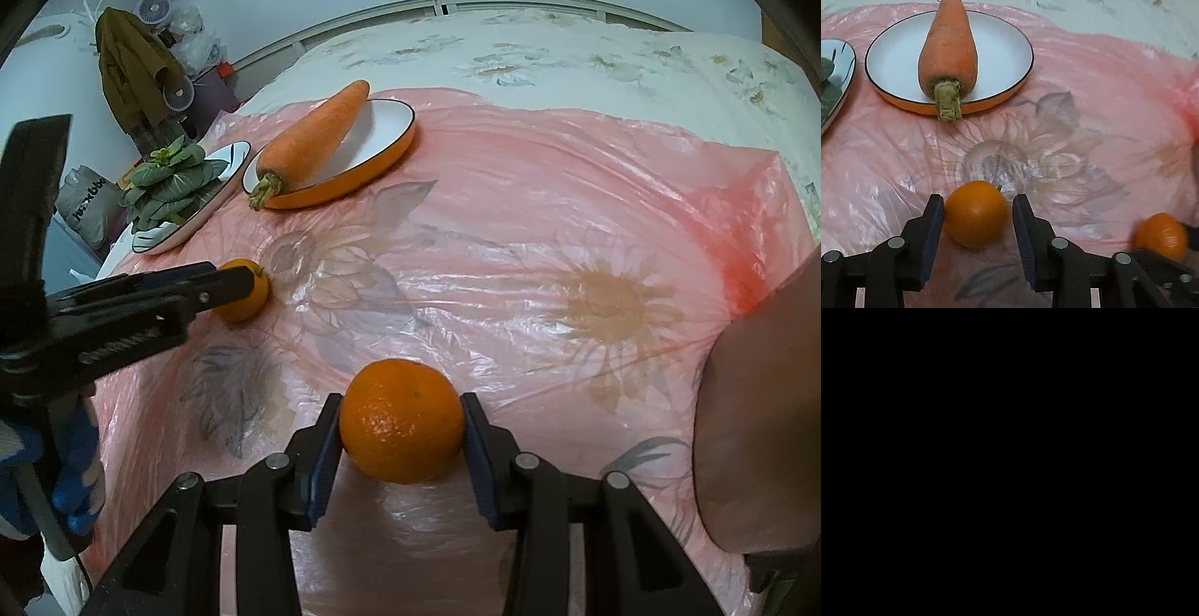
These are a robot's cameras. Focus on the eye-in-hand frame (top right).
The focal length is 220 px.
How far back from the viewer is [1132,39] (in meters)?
0.321

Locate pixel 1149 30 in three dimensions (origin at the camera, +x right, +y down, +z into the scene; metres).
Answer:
(0.359, -0.291, 0.402)

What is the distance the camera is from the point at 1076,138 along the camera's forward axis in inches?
7.27

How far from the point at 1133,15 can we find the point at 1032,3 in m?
0.331

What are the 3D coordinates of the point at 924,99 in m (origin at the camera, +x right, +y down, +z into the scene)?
(-0.066, -0.042, 0.159)

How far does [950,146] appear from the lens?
159mm

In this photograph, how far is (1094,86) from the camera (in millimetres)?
221

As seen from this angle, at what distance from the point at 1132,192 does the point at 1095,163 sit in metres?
0.044

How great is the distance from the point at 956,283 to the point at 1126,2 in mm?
754

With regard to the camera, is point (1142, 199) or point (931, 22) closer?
point (1142, 199)

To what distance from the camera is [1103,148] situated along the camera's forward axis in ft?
0.604

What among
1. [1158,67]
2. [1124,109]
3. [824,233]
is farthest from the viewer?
[1158,67]

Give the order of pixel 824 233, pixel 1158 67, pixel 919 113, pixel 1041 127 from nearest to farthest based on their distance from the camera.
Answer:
pixel 824 233, pixel 919 113, pixel 1041 127, pixel 1158 67

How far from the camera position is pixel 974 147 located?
163 millimetres

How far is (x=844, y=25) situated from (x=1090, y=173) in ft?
1.128

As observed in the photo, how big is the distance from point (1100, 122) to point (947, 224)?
0.161m

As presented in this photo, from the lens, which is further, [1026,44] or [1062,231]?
[1026,44]

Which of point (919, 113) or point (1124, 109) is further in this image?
point (1124, 109)

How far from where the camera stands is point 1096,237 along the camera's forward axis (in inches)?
5.81

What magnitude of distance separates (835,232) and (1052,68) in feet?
0.819

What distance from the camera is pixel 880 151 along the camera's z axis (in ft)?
0.467

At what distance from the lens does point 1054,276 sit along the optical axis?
0.070m

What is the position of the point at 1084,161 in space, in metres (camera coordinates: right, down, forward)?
(0.061, 0.006, 0.175)
